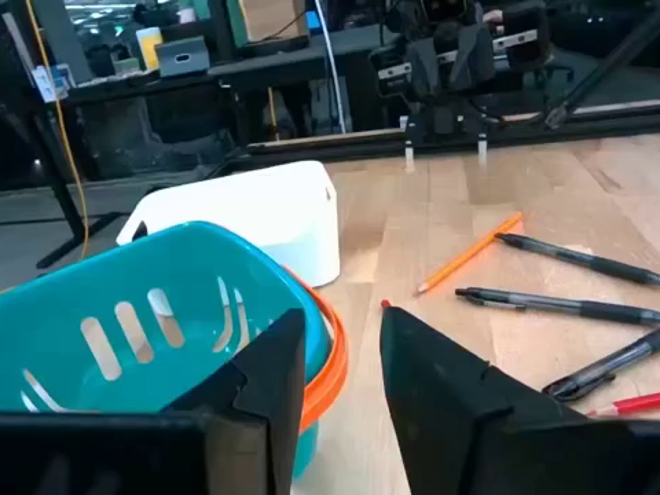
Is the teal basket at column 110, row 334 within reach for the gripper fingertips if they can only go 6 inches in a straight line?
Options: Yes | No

No

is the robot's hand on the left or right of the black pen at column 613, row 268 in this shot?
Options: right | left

left

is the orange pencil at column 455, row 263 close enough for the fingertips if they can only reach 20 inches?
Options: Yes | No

Yes

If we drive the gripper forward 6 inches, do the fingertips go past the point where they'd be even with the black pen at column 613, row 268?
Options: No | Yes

No

